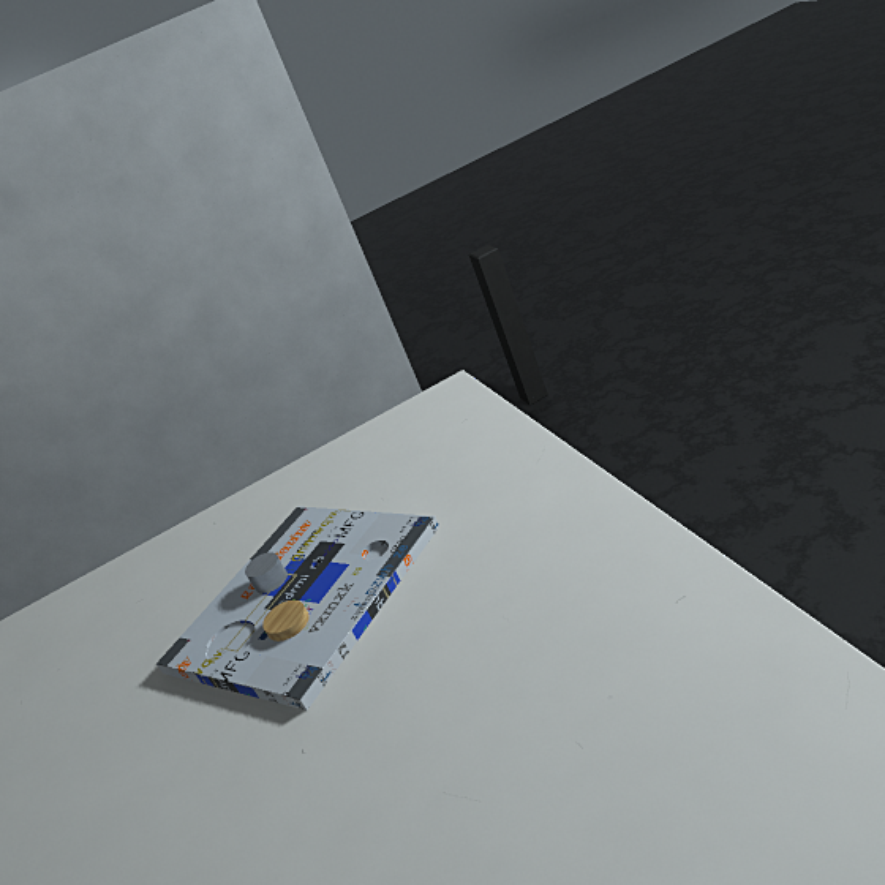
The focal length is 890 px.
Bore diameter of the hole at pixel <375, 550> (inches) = 1
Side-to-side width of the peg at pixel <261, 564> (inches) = 1
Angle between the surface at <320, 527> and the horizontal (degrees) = 0
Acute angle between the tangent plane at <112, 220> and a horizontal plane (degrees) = 90
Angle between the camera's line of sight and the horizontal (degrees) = 29
